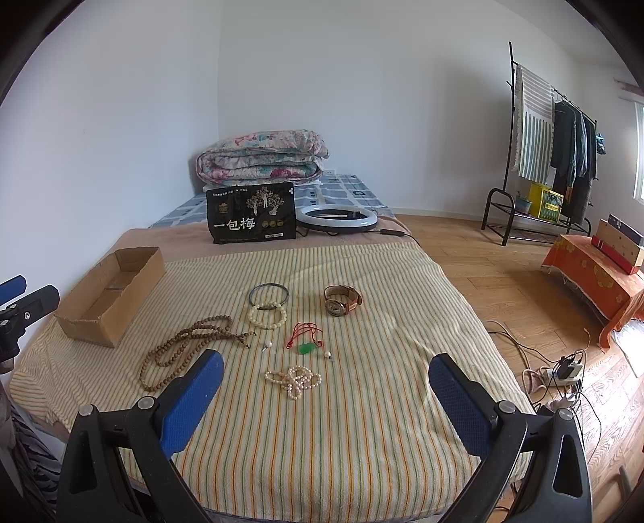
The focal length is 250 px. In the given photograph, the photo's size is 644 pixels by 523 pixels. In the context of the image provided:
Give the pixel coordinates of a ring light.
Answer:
[336, 219]

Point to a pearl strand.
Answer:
(296, 380)

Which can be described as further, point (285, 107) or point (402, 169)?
point (402, 169)

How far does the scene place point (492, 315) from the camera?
859mm

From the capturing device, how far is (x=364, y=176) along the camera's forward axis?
174.4 cm

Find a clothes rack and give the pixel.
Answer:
[556,161]

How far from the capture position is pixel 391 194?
5.999ft

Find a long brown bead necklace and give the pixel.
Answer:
[181,350]

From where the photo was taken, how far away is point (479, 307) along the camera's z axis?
0.913 metres

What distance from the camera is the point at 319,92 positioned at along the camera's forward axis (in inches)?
54.53

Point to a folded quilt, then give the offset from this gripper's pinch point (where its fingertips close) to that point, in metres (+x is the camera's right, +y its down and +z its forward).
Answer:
(262,155), offset (-0.336, -0.712, 1.071)

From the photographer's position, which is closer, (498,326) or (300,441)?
(300,441)

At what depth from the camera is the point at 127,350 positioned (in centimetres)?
29.4

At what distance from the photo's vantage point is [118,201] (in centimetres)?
63.4

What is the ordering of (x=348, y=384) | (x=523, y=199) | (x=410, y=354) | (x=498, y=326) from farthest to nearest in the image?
(x=523, y=199), (x=498, y=326), (x=410, y=354), (x=348, y=384)

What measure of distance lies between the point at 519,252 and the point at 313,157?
1.590 m

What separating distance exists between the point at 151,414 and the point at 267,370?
0.250 meters

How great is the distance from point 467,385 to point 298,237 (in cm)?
62.0

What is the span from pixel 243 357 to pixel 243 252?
33.7 cm

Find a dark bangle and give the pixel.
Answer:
[269,293]

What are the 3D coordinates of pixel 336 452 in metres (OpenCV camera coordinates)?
(0.013, 0.174, 0.204)

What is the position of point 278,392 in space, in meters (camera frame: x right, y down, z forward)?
(-0.053, 0.134, 0.267)

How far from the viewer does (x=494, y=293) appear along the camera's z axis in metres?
0.991
